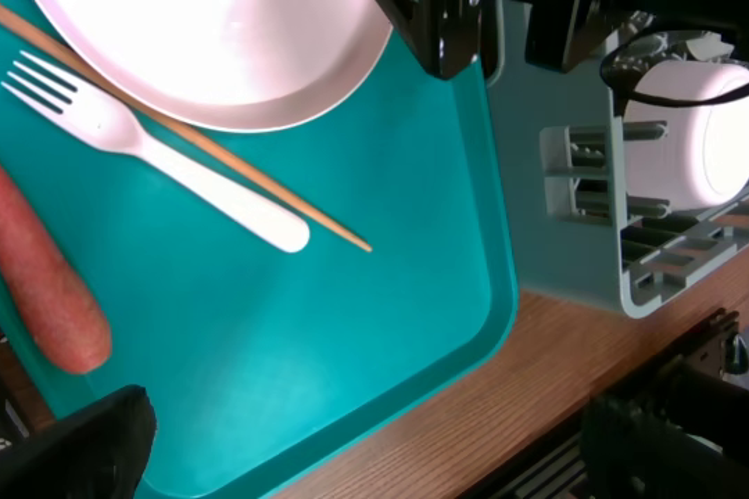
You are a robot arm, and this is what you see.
the cup @ 701,126 gripper-relative location = 21.9 cm to the right, 1.6 cm up, 23.0 cm forward
the carrot @ 21,250 horizontal side vs hand = left
approach-axis distance from the fingertips to the carrot @ 21,250 = 10.5 cm
